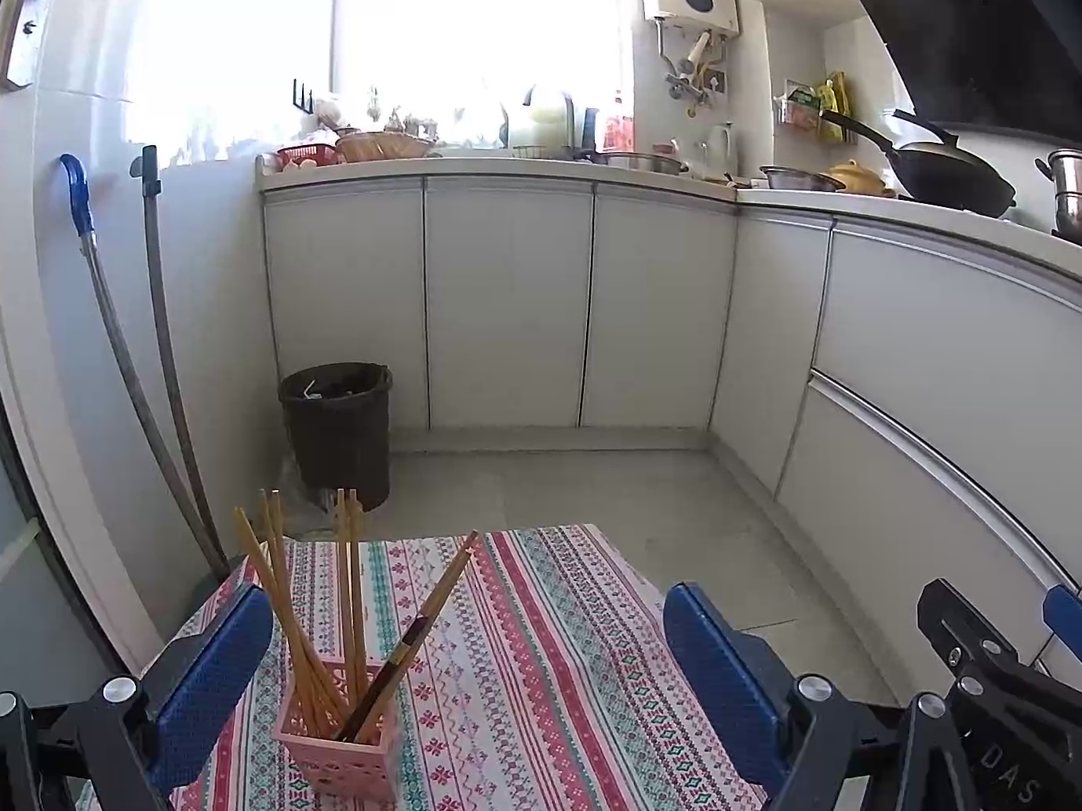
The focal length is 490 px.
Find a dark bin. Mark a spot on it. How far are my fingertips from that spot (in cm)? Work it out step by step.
Where the fingertips would meet: pixel (470, 580), depth ≈ 13.1 cm
Dark bin: pixel (333, 404), depth ≈ 93.3 cm
Forward = object depth - fingertip depth = 93.3 - 13.1 = 80.2 cm
Right of the fingertips ≈ -27.2 cm
Down from the fingertips ≈ -13.4 cm
Straight-line distance = √(forward² + right² + down²) = √(80.2² + (-27.2)² + (-13.4)²) = 85.7 cm
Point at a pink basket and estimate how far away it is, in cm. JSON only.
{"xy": [337, 768], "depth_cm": 27.4}
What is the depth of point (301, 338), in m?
1.153
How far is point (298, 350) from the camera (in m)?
1.167
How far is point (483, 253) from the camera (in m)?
1.068
